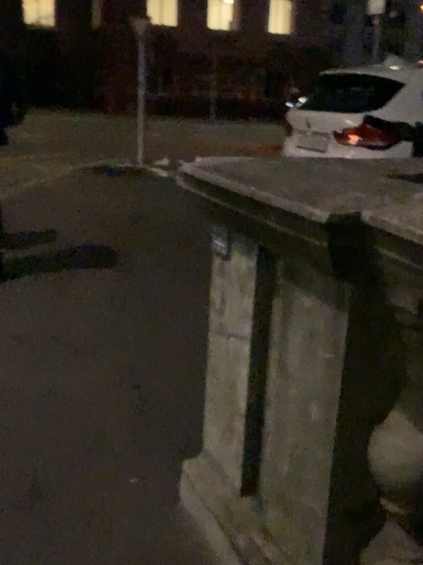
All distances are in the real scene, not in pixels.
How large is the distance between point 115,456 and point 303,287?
1.31 m

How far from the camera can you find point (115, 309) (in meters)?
4.41

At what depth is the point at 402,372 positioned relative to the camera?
158 cm

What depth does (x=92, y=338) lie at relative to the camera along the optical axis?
391 centimetres

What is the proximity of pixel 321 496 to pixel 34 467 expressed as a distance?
1.28 meters

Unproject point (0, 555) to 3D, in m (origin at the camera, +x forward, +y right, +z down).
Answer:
(2.11, -0.57, 0.74)

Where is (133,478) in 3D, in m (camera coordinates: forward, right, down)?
(2.55, -0.26, 0.64)

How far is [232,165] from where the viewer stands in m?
1.84

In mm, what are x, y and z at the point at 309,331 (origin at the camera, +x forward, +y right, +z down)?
(1635, 205, 101)

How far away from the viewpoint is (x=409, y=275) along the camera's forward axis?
137 cm

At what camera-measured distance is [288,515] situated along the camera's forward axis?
5.92 ft

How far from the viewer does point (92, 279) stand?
497cm

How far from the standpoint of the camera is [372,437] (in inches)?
62.2

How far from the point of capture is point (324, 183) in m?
1.57
